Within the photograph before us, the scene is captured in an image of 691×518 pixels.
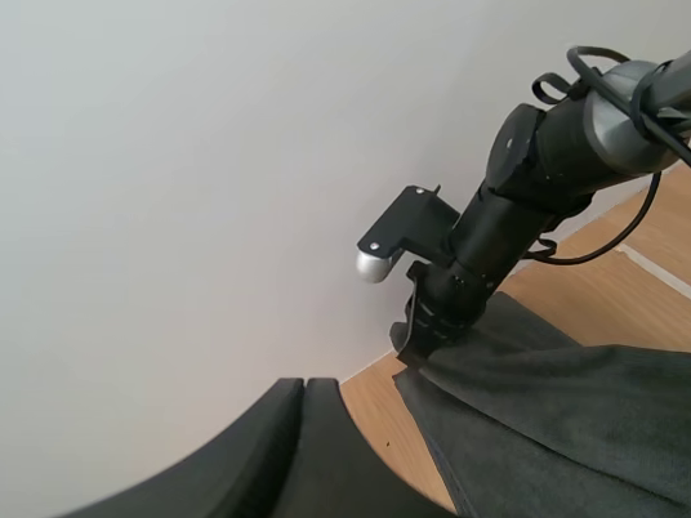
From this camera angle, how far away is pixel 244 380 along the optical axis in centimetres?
59.1

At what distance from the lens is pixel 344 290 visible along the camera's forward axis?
1.850ft

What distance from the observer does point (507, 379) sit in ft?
1.669

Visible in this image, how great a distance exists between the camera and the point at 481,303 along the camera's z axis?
0.403 metres

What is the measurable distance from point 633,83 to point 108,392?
55.3cm

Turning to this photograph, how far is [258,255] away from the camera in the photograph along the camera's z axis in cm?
51.0

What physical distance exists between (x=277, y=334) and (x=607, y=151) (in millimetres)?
395

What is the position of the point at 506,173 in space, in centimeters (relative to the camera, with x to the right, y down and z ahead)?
(10.8, -5.8, 33.6)

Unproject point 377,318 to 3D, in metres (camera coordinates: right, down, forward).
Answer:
(0.038, 0.072, 0.599)

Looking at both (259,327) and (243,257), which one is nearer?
(243,257)

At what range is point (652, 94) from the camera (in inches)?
10.18

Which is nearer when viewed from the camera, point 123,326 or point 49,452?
point 123,326

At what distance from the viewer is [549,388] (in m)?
0.481

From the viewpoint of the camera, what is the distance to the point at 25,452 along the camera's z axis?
0.555 metres

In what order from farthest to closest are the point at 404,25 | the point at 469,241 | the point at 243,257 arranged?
the point at 243,257 → the point at 404,25 → the point at 469,241

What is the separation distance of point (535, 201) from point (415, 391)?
0.965 feet

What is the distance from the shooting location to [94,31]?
372 mm

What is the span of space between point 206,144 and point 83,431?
1.188 feet

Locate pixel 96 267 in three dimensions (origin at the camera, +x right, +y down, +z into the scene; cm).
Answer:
(-23.0, 0.8, 46.7)

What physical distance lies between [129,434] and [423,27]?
54.0 centimetres

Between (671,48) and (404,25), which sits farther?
(671,48)

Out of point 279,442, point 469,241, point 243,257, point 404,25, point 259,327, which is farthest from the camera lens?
point 259,327

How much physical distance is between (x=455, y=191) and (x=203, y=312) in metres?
0.296
